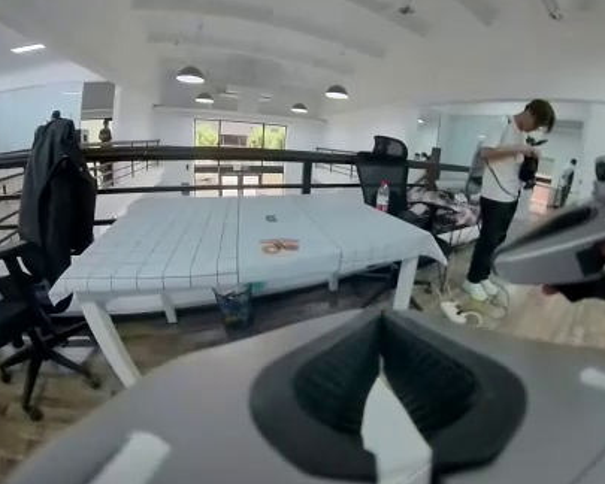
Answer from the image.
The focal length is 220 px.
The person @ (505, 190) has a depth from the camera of one hundred seven centimetres.
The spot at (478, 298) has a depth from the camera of one hundred forty-one centimetres.
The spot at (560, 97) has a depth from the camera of one hundred twenty-two centimetres.
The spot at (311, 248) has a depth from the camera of seventy-one centimetres.
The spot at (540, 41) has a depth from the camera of one hundred twelve centimetres.
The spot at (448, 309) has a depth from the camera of one hundred thirty-five centimetres.
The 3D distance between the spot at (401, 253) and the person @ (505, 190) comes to one hundred eight centimetres.
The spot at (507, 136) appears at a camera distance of ninety-six centimetres.
